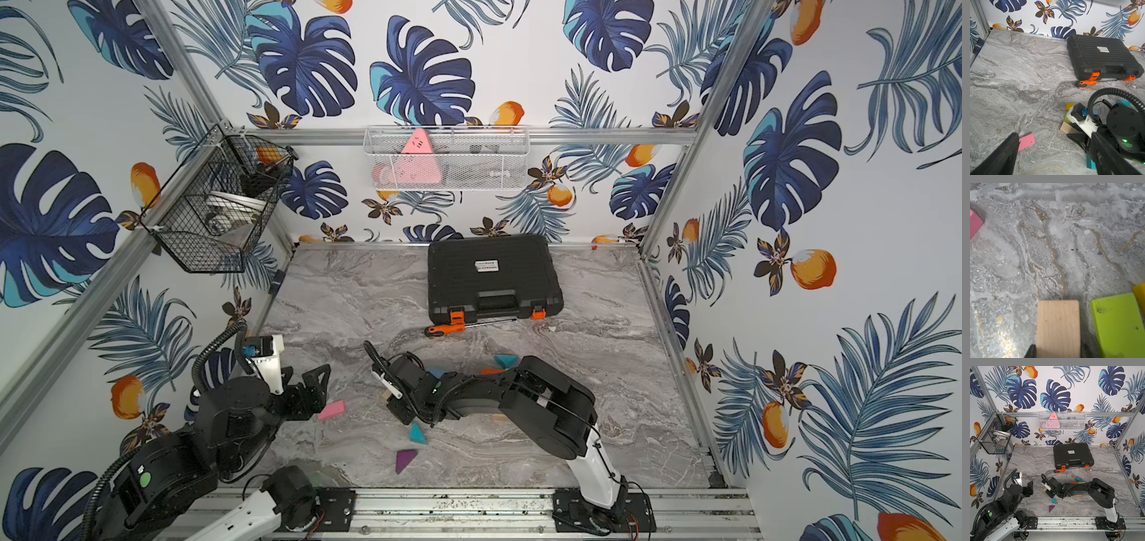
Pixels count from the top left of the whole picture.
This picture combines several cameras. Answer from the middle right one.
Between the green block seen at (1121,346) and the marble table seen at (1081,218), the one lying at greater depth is the marble table.
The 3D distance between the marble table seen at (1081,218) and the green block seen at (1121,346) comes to 9.8 cm.
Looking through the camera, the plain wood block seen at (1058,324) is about 8.8 cm away.
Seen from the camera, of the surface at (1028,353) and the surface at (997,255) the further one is the surface at (997,255).
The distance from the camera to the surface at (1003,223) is 12.9 cm.
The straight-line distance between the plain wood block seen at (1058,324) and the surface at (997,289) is 5.9 cm.
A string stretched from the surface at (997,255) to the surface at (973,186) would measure 7.7 cm.
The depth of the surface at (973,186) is 14.2 cm.
